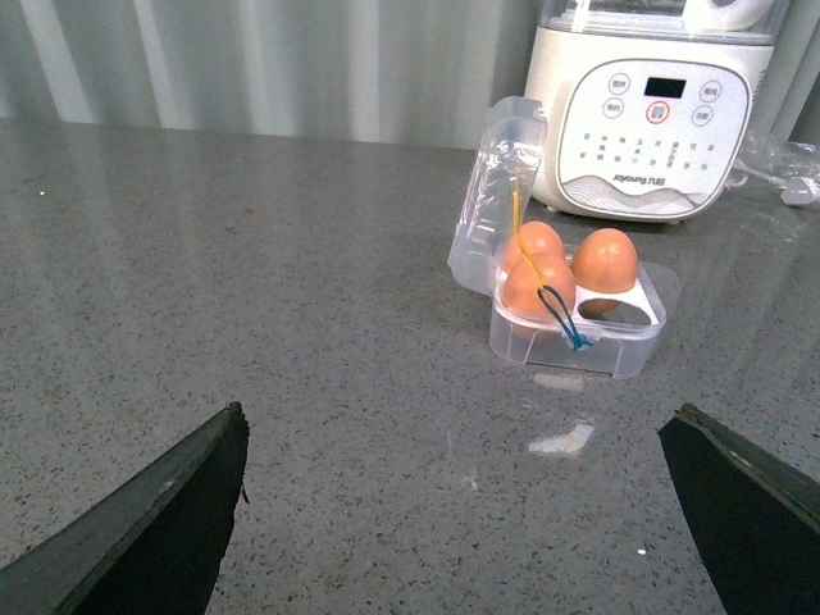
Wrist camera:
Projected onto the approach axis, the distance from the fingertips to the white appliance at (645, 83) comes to forty centimetres.
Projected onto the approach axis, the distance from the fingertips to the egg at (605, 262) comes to twenty-three centimetres.
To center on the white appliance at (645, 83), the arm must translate right.
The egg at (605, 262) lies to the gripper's right.
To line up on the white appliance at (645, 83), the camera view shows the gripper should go up.
